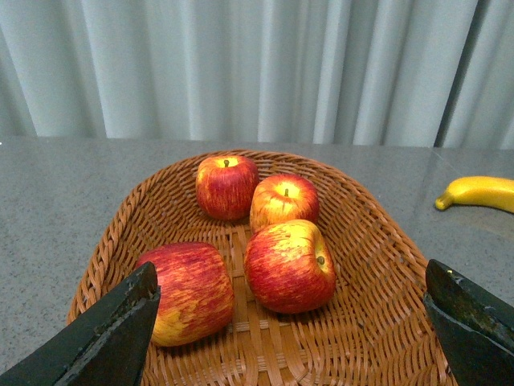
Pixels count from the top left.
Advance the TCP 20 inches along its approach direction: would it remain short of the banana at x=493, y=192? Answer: no
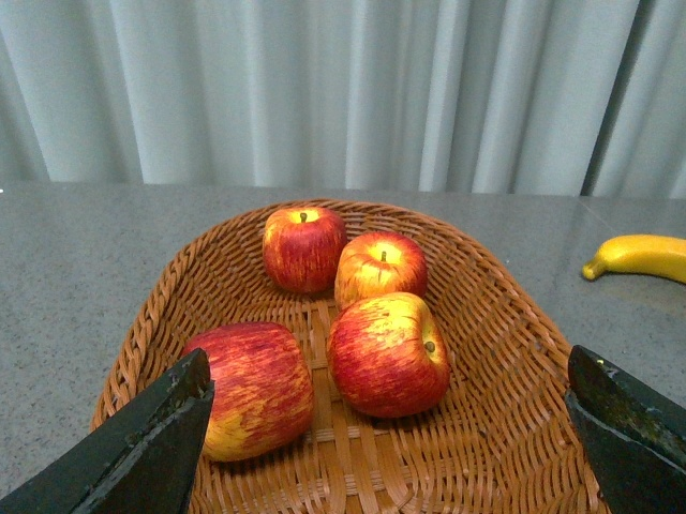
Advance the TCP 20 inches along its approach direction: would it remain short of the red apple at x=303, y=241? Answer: no
